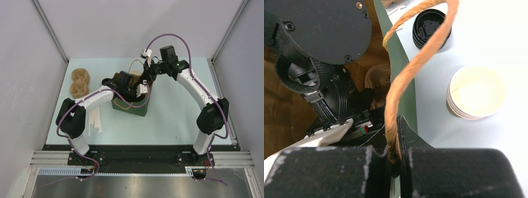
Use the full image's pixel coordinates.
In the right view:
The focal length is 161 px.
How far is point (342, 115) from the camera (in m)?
0.18
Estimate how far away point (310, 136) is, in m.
0.17
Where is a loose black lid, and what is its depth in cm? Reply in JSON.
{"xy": [431, 26], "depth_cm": 40.1}
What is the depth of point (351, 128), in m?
0.17
